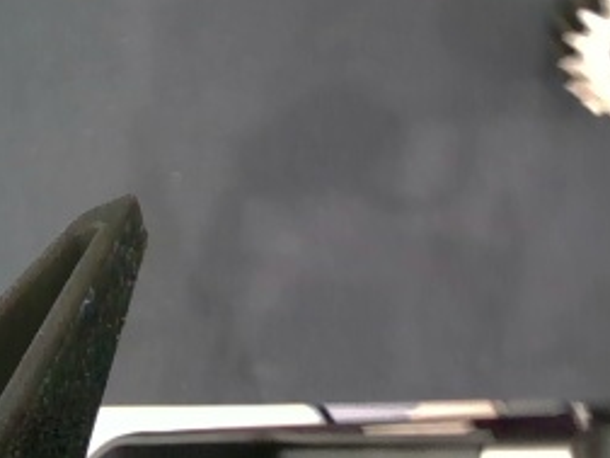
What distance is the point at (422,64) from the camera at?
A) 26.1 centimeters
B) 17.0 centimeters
A) 26.1 centimeters
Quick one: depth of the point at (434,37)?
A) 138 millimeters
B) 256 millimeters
B) 256 millimeters
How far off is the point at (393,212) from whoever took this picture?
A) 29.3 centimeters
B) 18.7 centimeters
A) 29.3 centimeters
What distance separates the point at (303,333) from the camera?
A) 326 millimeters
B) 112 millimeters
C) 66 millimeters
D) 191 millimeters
A) 326 millimeters
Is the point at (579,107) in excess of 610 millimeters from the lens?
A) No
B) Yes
A) No
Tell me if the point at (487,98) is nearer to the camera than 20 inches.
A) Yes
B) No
A) Yes
